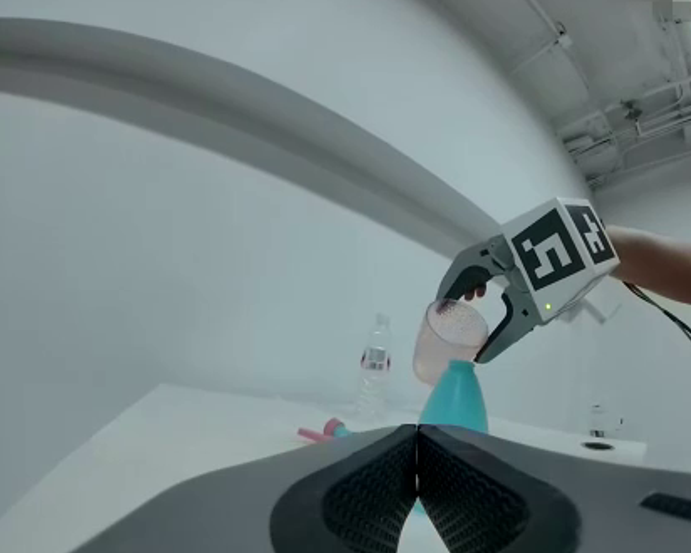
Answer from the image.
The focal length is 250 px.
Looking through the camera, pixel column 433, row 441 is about 8 centimetres away.
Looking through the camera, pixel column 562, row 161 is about 153 centimetres away.
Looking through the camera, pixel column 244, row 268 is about 64 centimetres away.
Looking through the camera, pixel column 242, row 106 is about 67 centimetres away.
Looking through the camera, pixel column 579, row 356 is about 128 centimetres away.
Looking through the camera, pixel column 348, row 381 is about 67 centimetres away.
